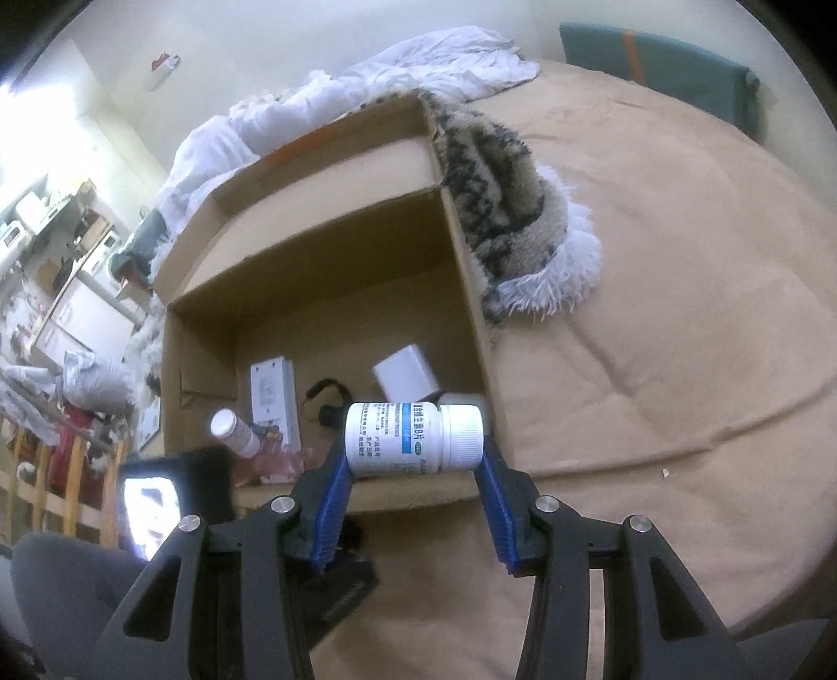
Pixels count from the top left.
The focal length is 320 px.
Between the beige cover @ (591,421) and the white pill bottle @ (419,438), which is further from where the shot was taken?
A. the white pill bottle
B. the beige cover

B.

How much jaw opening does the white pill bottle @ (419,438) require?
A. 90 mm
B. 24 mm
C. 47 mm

B.

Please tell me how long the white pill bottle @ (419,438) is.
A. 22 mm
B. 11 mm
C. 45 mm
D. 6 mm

C.

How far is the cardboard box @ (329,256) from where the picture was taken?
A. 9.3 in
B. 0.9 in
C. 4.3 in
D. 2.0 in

A.

